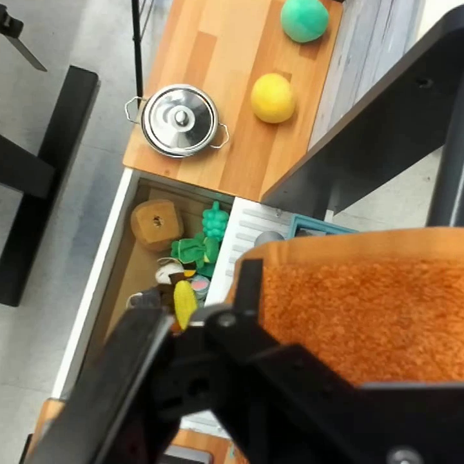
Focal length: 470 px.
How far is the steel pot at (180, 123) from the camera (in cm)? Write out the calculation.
Actual size ≈ 10.1 cm
Edge pixels: (143, 133), (216, 109)
Apparent size = √((216 - 143)² + (133 - 109)²) = 77 px
Depth = focal length × actual size / apparent size = 470 × 10.1 / 77 = 61.6 cm
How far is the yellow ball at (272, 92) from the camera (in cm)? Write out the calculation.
Actual size ≈ 6.5 cm
Edge pixels: (272, 73), (272, 122)
Apparent size = 122 - 73 = 49 px
Depth = focal length × actual size / apparent size = 470 × 6.5 / 49 = 62.3 cm
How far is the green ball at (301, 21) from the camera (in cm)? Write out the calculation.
Actual size ≈ 6.6 cm
Edge pixels: (281, 21), (328, 21)
Apparent size = 328 - 281 = 47 px
Depth = focal length × actual size / apparent size = 470 × 6.6 / 47 = 66.0 cm
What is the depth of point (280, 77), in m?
0.643
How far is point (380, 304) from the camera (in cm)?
18.3
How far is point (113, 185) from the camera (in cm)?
117.4
